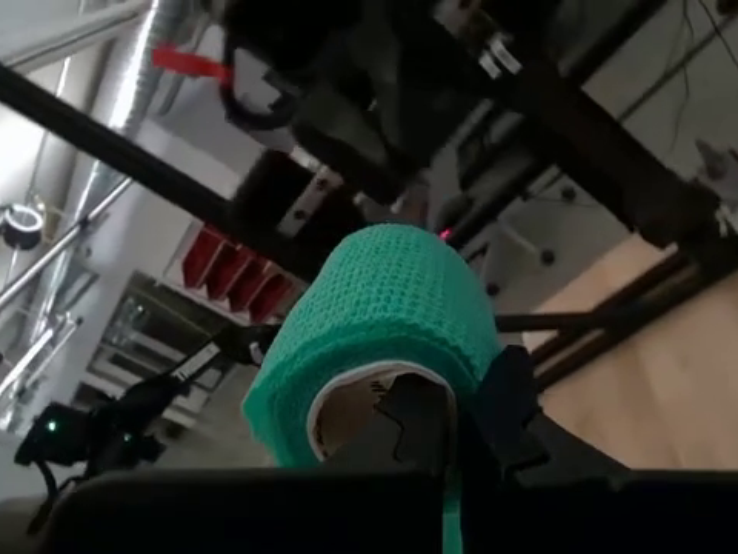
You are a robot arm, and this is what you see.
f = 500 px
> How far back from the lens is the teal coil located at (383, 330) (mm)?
About 89 millimetres.
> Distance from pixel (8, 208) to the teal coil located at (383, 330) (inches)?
About 206.0 inches.
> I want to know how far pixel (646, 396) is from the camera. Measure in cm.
About 62.9 centimetres.
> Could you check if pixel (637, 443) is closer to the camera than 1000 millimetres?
Yes.
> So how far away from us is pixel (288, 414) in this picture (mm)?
About 95 millimetres.
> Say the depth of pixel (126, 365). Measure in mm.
About 5567 millimetres.
